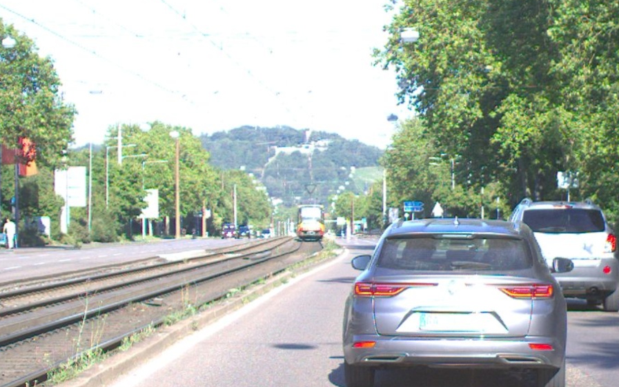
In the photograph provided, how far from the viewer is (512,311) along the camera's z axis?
18.1 m

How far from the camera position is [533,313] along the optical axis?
1813 cm

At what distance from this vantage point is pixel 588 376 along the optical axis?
22.2 m

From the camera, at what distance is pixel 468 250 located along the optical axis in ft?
60.5

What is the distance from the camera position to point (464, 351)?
18145 millimetres

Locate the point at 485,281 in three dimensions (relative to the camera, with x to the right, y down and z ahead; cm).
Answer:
(135, 67, 1816)

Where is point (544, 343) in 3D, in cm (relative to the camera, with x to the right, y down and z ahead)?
(180, 115, 1812)

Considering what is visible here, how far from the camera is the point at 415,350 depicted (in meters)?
18.0

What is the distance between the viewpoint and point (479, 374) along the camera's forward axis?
18051mm

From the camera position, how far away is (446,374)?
1800cm

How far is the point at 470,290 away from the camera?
18116mm
